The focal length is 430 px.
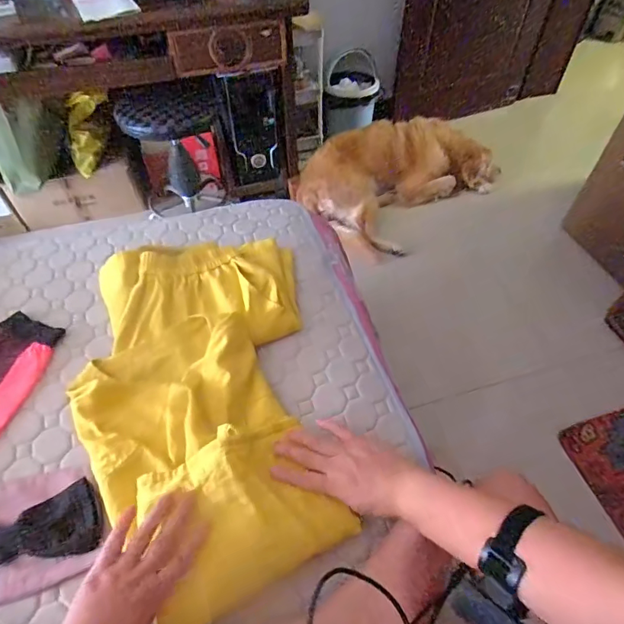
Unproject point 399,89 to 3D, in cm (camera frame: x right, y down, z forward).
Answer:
(41.4, -105.7, 202.5)

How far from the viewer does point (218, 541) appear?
458mm

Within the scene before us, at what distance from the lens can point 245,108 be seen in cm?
151.0

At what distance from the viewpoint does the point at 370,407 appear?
615mm

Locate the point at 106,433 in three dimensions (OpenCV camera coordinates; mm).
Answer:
(-273, 162, 567)

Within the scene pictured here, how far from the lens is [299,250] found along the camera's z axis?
793mm

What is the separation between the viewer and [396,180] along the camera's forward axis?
1.829m

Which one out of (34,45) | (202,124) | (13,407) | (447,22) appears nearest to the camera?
(13,407)

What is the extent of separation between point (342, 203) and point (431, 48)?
2.790 ft

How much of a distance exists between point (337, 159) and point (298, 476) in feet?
4.475

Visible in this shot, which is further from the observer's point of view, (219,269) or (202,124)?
(202,124)

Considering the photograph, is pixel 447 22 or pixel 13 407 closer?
pixel 13 407

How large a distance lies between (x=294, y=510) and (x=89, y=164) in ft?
5.137

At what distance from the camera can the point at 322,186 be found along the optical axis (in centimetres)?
164.5

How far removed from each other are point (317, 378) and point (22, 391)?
0.428 m

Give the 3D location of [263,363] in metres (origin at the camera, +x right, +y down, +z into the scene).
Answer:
(-0.075, 0.079, 0.654)

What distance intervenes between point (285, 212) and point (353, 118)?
54.41 inches

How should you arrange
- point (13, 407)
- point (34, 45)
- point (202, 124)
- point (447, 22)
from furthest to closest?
point (447, 22) > point (202, 124) > point (34, 45) > point (13, 407)

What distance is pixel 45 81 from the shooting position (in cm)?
137.3

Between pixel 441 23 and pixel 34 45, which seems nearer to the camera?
pixel 34 45

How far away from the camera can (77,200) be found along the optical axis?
1.633m

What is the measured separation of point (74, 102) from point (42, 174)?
27.6 cm

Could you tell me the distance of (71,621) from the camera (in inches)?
14.60
